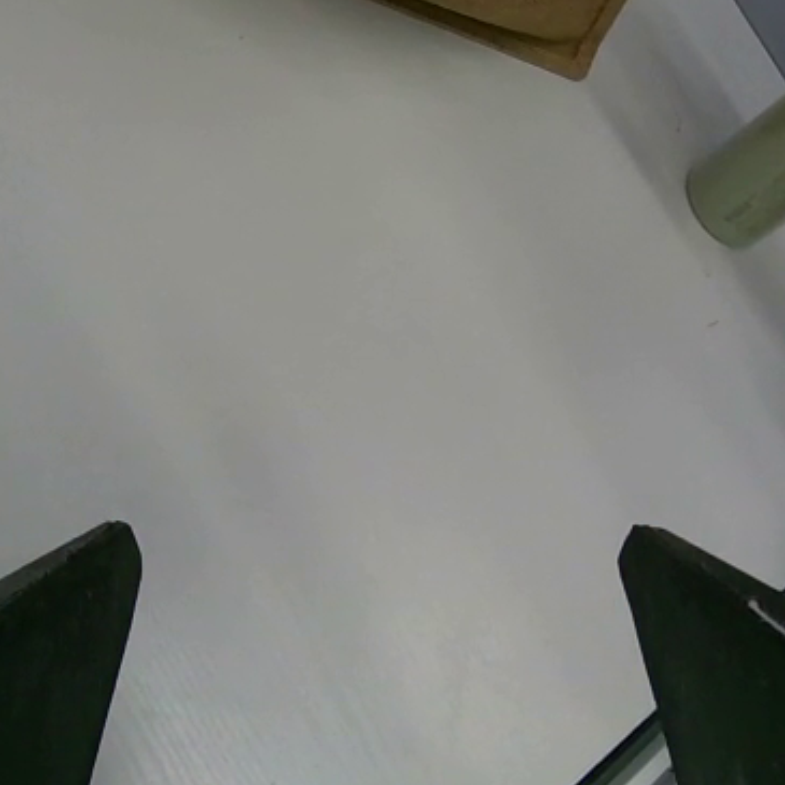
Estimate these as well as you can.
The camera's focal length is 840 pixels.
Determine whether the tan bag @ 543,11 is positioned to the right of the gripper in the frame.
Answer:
Yes.
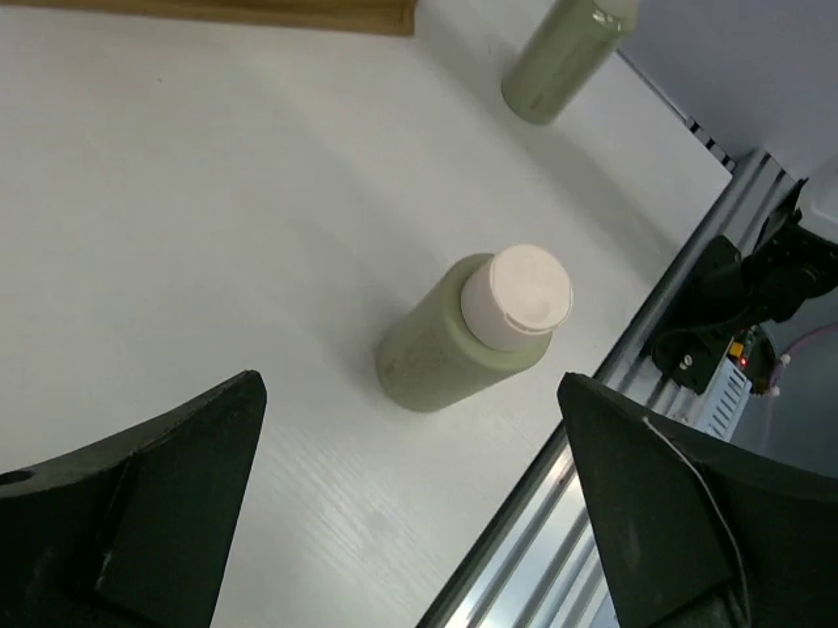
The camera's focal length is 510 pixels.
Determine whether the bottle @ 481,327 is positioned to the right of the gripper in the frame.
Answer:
Yes.
